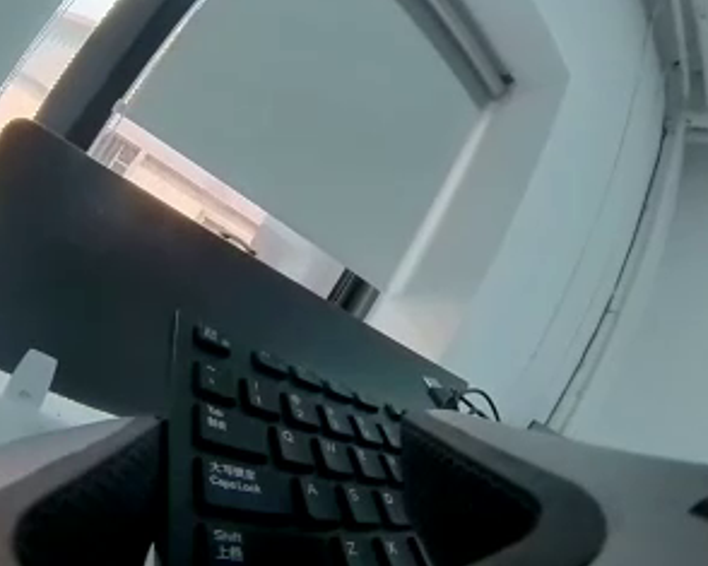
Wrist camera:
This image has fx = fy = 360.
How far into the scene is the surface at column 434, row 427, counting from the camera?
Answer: Depth: 9.4 cm.
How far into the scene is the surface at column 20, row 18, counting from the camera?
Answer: The depth is 26.6 cm.
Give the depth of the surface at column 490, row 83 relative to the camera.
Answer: About 85.5 cm from the camera.
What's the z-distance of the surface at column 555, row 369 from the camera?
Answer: Roughly 126.1 cm from the viewpoint.
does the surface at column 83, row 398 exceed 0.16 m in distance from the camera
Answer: Yes
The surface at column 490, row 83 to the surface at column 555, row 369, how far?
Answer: roughly 97.3 cm
